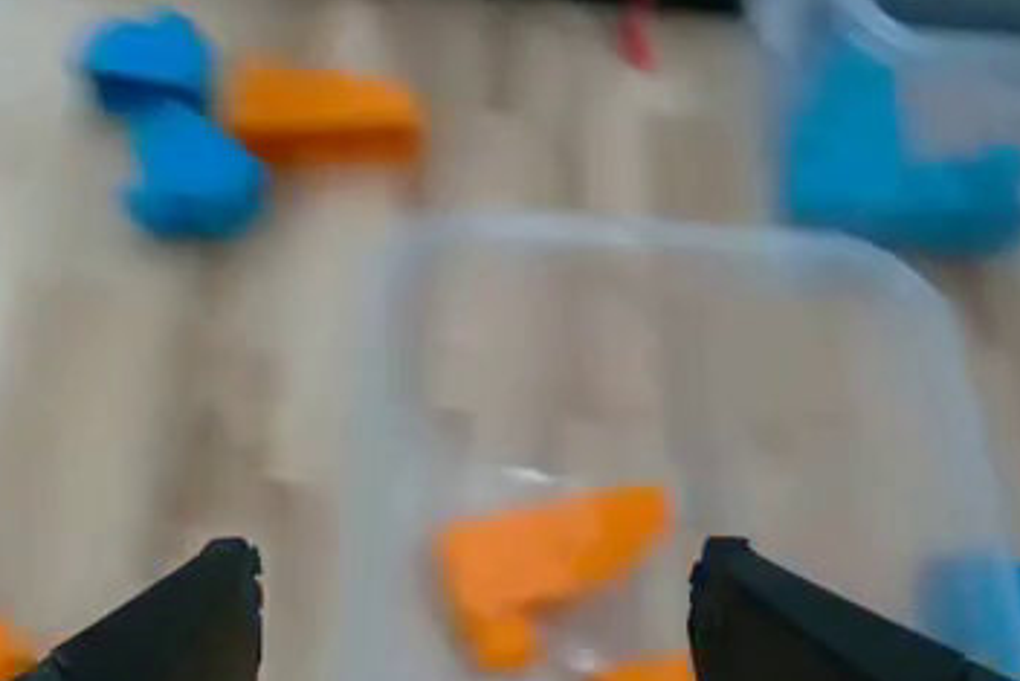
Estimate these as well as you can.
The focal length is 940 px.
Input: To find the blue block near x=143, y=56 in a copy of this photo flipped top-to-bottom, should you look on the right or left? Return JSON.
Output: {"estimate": "left"}
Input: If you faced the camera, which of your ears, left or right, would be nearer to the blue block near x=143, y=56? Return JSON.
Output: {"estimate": "right"}
